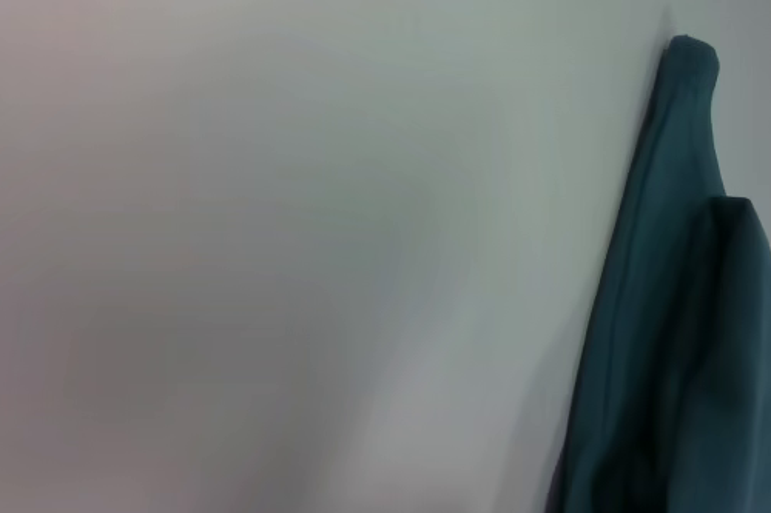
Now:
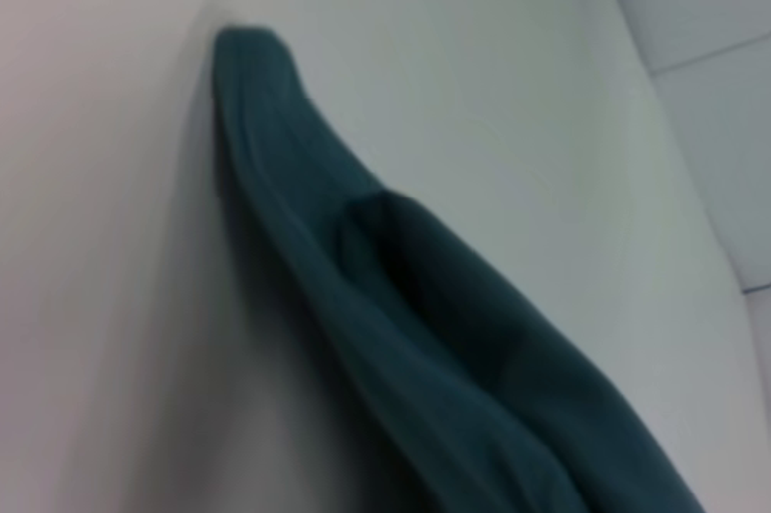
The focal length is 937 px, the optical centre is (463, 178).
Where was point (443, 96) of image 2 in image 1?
[750, 127]
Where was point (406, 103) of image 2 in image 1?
[731, 122]
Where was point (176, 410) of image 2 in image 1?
[602, 283]
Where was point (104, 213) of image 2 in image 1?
[595, 122]
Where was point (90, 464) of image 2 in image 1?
[567, 292]
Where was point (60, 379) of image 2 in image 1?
[565, 225]
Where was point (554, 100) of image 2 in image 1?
out of view
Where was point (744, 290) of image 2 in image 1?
out of view
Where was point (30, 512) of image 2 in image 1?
[544, 305]
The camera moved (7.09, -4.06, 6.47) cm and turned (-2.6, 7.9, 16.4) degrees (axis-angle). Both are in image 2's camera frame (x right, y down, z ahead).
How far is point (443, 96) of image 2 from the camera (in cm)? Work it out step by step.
Match in image 1: (750, 127)
Lens distortion: small
With the camera's turn undone = (750, 127) rotated by (2.6, -7.9, -16.4) degrees = (585, 28)
Shift in x = 585 - 443 = 142 px
Pixels from centre = 585 - 463 = 122 px
Depth = (focal length × move right - pixels from centre × move ahead) / shift = (937 × 7.09 - 122 × 6.47) / 142 = (6643.33 - 789.34) / 142 = 5853.99 / 142 = 41.2 cm
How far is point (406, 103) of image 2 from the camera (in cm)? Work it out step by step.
Match in image 1: (731, 122)
Lens distortion: small
With the camera's turn undone = (731, 122) rotated by (2.6, -7.9, -16.4) degrees = (567, 28)
Shift in x = 567 - 406 = 161 px
Pixels from centre = 567 - 463 = 104 px
Depth = (focal length × move right - pixels from centre × move ahead) / shift = (937 × 7.09 - 104 × 6.47) / 161 = (6643.33 - 672.88) / 161 = 5970.45 / 161 = 37.1 cm
